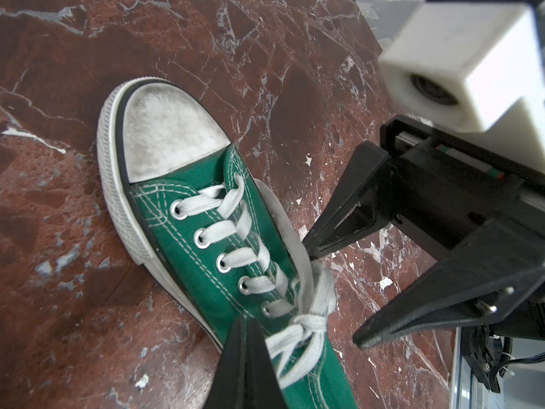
**Question:** what side of the scuffed greyish rubber toe cap at pixel x=173, y=134 is the gripper on, horizontally speaking, in this image?
**Answer:** Right.

**Question:** Quick check: is the green sneaker on the right side of the gripper? True or false?
**Answer:** False.

**Question:** Should the gripper go down or up in the frame to narrow its gap to the green sneaker?
**Answer:** Up.

